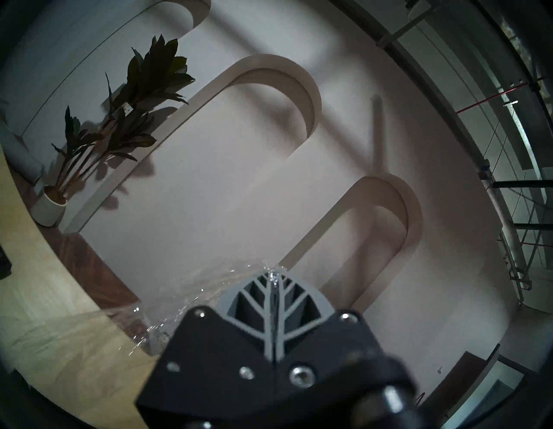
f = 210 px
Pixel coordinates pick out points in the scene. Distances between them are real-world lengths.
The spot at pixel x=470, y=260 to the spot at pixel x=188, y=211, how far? 280 centimetres
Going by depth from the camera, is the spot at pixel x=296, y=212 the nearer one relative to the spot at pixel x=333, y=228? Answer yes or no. yes
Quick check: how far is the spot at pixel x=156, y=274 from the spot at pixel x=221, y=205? 76 centimetres
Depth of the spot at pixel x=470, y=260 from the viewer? 186 centimetres
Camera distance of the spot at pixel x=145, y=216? 160 centimetres
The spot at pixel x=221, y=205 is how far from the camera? 169 centimetres
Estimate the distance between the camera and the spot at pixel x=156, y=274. 160 centimetres
